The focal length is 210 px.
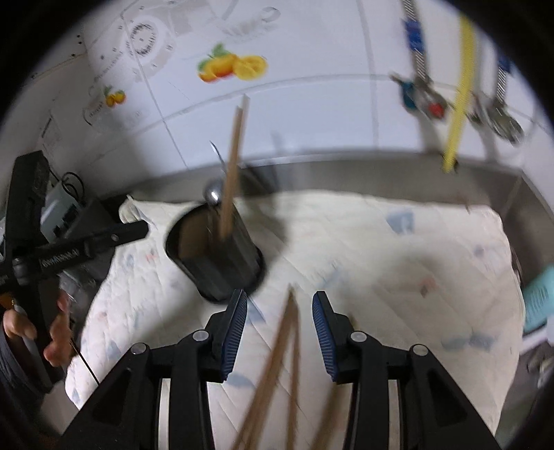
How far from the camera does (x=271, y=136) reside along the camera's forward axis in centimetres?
29.6

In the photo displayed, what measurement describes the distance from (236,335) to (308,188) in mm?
275

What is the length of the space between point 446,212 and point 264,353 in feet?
1.117

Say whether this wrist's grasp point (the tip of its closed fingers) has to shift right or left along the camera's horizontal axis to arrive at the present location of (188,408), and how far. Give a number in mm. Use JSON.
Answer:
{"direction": "left", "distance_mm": 26}

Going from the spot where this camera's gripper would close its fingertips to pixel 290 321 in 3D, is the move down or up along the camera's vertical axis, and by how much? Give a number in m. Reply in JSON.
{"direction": "down", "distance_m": 0.068}

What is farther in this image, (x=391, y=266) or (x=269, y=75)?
(x=391, y=266)

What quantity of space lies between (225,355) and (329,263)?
24.6 cm

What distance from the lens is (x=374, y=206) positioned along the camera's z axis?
0.297m

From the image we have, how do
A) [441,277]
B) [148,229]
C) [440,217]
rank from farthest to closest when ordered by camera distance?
[440,217]
[441,277]
[148,229]

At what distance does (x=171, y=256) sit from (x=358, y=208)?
266 mm

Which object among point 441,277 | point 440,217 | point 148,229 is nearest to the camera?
point 148,229

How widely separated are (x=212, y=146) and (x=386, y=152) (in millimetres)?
277

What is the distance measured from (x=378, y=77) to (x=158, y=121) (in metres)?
0.355

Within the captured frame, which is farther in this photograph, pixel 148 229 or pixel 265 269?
pixel 265 269

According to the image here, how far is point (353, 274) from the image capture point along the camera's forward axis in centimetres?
27.6

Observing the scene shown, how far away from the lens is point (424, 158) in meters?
0.237

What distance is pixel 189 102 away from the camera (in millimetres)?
261

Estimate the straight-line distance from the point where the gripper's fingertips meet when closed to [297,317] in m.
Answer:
0.145

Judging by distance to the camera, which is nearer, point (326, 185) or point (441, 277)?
point (441, 277)

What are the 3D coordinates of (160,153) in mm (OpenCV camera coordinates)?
(-231, -167, 348)

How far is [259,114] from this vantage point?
10.59 inches

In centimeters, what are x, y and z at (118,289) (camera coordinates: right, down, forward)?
(-35.2, 11.0, 36.1)

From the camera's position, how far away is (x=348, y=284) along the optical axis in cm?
26.9

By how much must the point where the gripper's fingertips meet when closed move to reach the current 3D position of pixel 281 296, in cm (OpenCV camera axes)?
(0.3, 4.2, 15.3)

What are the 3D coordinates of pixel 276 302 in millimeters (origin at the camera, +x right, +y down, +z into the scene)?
(-3, 86, 279)

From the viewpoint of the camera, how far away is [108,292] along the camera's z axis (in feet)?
1.184

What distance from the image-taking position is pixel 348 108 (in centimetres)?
23.7
